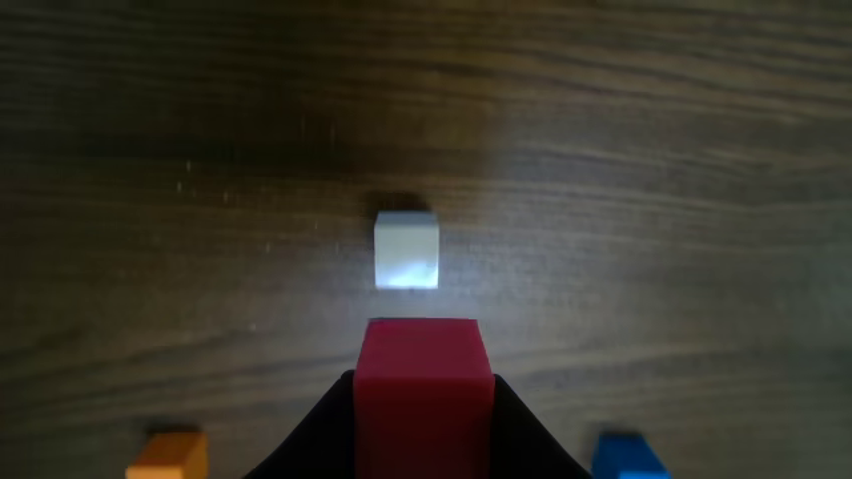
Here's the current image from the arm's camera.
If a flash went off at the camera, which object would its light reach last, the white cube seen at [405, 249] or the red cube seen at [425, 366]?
The white cube
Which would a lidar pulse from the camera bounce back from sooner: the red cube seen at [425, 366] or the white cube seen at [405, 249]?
The red cube
